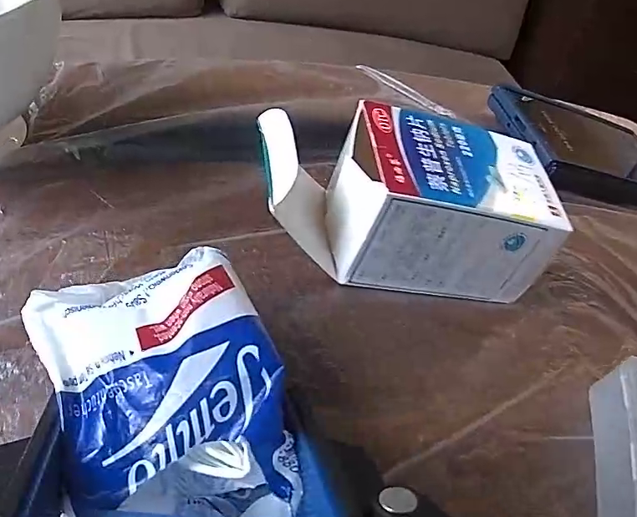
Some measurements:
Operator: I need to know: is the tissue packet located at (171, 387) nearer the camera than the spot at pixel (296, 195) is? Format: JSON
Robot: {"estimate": true}
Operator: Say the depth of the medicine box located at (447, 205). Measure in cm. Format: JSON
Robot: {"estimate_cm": 15.0}
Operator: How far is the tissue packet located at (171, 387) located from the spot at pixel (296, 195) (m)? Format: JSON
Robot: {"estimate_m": 0.073}
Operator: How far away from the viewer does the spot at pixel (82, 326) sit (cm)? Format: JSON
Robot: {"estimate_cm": 9.9}
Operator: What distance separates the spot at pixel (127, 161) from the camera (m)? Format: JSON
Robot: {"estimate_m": 0.183}
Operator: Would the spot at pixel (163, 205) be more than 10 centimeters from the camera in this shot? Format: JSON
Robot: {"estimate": true}
